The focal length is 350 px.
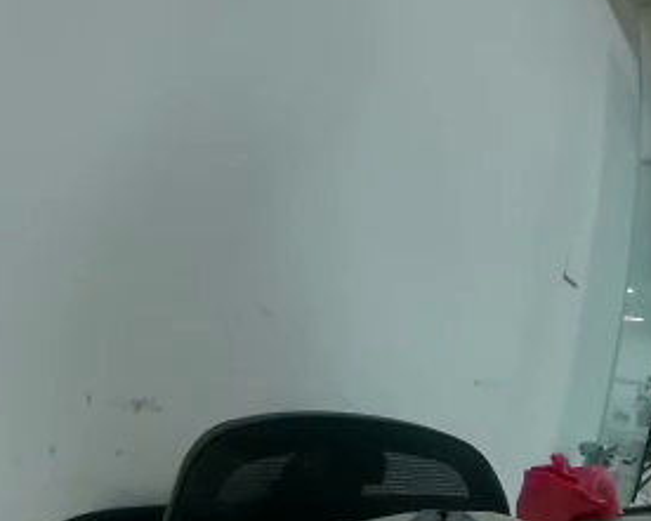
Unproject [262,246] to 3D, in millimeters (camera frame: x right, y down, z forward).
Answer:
(-65, -15, 389)

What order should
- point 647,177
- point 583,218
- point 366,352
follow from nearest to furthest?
point 366,352, point 583,218, point 647,177

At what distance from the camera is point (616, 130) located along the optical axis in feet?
3.04

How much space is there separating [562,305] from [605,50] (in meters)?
0.97

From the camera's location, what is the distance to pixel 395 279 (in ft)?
1.53

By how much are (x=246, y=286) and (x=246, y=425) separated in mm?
154

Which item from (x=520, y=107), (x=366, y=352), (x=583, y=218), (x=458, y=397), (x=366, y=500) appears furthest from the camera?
(x=583, y=218)

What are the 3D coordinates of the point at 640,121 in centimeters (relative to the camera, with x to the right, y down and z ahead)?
(105.9, -57.3, 94.6)

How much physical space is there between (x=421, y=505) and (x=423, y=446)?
59mm

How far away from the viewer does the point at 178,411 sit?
1.086ft

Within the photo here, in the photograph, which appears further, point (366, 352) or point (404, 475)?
point (366, 352)

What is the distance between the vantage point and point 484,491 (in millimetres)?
281

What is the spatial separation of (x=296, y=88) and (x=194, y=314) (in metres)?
0.27

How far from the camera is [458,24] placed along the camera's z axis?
1.820ft

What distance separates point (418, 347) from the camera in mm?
478

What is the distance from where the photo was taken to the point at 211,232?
366 millimetres

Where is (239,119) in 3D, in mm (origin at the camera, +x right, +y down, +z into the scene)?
(-93, -147, 386)

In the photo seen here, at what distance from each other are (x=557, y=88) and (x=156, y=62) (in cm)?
82.9

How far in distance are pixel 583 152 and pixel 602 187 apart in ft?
0.49

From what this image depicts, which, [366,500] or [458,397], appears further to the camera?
[458,397]

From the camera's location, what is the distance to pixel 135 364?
321 millimetres

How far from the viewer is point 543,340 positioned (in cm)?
64.4

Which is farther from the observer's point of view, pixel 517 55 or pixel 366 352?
pixel 517 55
